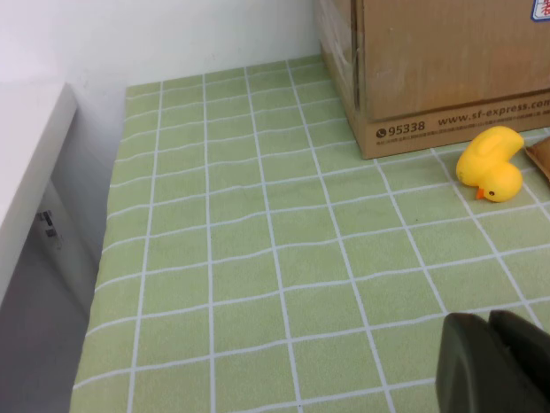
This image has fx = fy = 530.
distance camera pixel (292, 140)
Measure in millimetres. 485 millimetres
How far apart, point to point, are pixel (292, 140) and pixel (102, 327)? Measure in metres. 0.234 metres
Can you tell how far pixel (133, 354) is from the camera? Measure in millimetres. 328 millimetres
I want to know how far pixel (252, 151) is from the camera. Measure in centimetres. 47.8 centimetres
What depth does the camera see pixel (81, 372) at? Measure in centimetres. 32.4 centimetres
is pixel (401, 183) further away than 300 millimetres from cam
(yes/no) Yes
